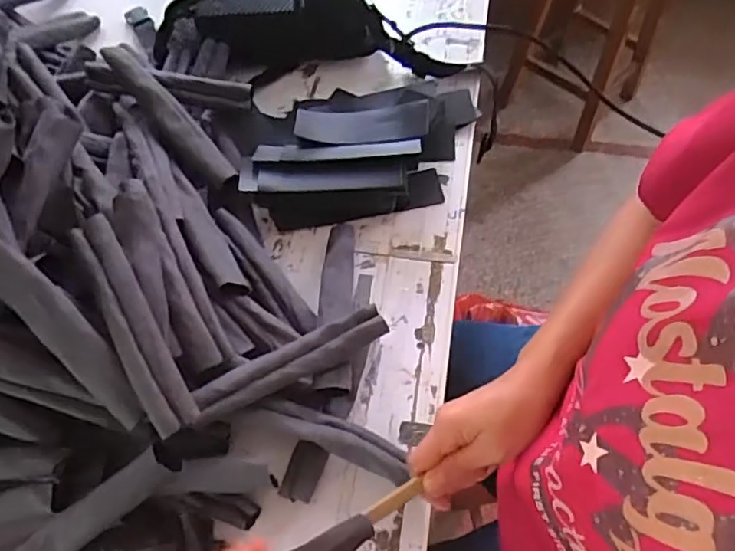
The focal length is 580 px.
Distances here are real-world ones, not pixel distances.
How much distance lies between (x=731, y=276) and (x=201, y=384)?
15.68 inches

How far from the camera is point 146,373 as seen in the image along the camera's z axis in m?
0.457

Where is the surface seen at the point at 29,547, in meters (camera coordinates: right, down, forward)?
(-0.264, 0.212, 0.441)

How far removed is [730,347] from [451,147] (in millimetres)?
466

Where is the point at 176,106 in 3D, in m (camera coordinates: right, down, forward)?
(-0.201, -0.178, 0.621)

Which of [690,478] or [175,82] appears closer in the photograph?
[690,478]

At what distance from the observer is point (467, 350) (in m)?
0.658

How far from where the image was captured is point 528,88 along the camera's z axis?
5.558ft

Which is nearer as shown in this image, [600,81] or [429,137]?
[429,137]

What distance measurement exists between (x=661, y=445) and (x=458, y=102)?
511 mm

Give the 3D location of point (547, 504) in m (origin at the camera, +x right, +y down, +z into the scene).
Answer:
(0.114, 0.146, 0.359)

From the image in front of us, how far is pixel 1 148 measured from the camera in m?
0.444

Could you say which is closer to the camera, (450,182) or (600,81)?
(450,182)

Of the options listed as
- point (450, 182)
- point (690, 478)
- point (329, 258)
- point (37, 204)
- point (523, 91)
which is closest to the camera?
point (690, 478)

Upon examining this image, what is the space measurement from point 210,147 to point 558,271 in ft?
3.487

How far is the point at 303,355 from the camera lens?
0.509 meters

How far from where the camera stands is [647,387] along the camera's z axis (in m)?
0.300

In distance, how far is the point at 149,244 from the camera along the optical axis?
0.501m

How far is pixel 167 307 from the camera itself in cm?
49.6

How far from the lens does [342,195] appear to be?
0.617 m

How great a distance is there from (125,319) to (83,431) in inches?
4.47

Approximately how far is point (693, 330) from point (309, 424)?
1.046ft

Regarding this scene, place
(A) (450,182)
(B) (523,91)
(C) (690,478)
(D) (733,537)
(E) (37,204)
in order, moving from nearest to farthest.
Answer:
(D) (733,537), (C) (690,478), (E) (37,204), (A) (450,182), (B) (523,91)
